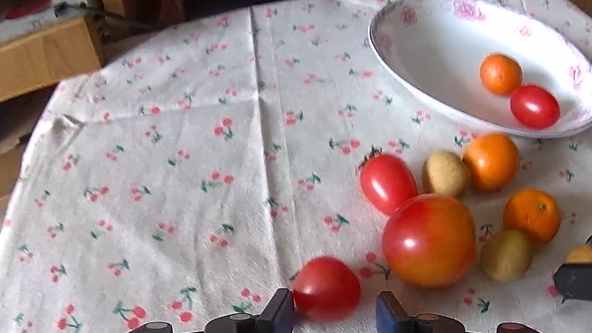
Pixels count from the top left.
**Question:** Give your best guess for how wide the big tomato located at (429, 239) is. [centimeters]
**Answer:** 4 cm

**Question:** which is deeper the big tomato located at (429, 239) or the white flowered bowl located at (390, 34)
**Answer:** the white flowered bowl

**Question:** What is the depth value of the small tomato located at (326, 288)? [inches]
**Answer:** 6 in

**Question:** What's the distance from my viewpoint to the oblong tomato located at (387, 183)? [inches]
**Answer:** 7 in

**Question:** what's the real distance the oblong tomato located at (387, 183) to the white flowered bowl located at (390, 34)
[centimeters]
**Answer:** 14 cm

